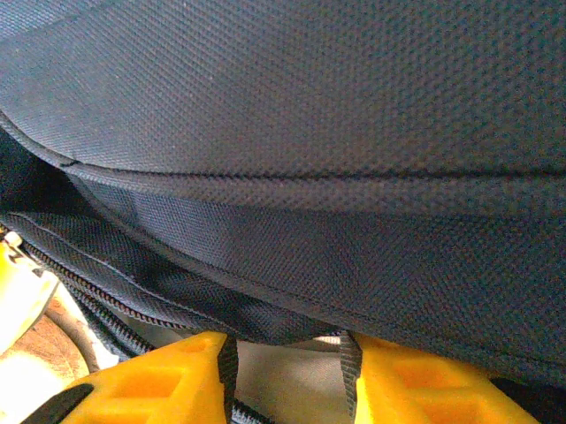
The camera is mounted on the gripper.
Say the depth of the spot at pixel (72, 359).
A: 0.215 metres B: 0.384 metres

A: 0.215 metres

What depth would a depth sensor at the camera report for the spot at pixel (49, 283)?
A: 0.285 metres B: 0.077 metres C: 0.148 metres

C: 0.148 metres

Looking at this photo, is the spot at pixel (275, 380) or the spot at pixel (526, 128) farther from where the picture was taken?
A: the spot at pixel (526, 128) B: the spot at pixel (275, 380)

B: the spot at pixel (275, 380)

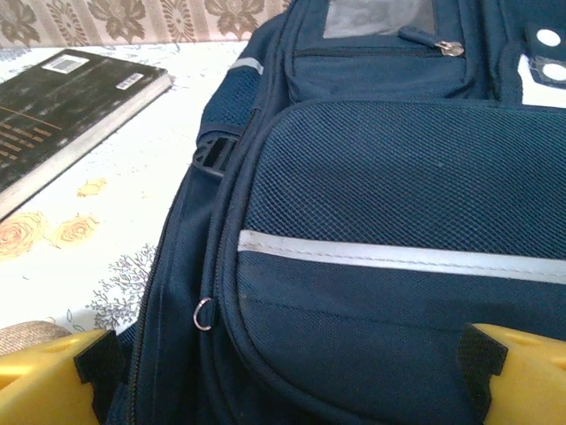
Say the depth of the spot at pixel (26, 63).
A: 0.380 metres B: 1.467 metres C: 0.747 metres

A: 0.380 metres

What depth would a depth sensor at the camera report for the spot at pixel (323, 84)?
A: 0.106 metres B: 0.208 metres

B: 0.208 metres

Looking at this photo, is the spot at pixel (432, 341) or the spot at pixel (243, 33) farther from where the picture was taken?
A: the spot at pixel (243, 33) B: the spot at pixel (432, 341)

A: the spot at pixel (243, 33)

